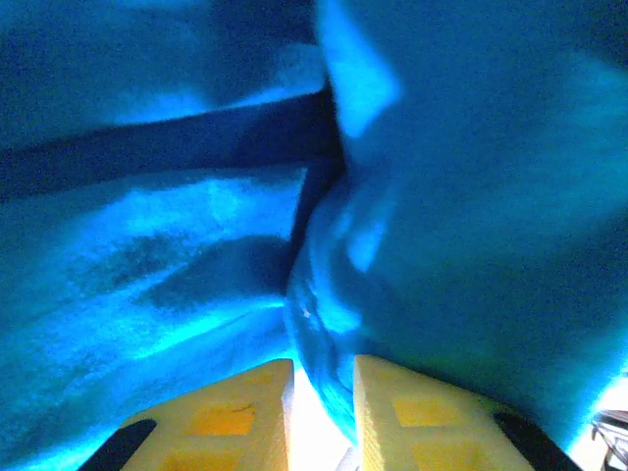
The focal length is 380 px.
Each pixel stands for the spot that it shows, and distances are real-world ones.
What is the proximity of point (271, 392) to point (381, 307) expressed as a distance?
2.8 centimetres

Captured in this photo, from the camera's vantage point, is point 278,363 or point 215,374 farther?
point 215,374

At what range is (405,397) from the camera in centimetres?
7.1

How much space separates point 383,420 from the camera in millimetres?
63

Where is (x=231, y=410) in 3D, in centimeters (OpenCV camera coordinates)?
(-1.6, 3.3, 7.2)

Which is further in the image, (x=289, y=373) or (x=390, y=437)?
(x=289, y=373)

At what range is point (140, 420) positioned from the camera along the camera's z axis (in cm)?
6.4

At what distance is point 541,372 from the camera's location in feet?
0.200

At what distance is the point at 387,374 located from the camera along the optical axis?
0.259 ft

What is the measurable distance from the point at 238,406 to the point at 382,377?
2.9 centimetres

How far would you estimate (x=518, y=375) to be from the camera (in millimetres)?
63

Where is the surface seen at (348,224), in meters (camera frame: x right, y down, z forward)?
(0.007, -0.003, 0.085)

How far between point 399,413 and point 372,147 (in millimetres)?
51

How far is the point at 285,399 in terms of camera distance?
7.2 centimetres

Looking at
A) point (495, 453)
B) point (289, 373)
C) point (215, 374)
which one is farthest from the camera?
point (215, 374)

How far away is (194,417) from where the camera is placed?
6.7 cm
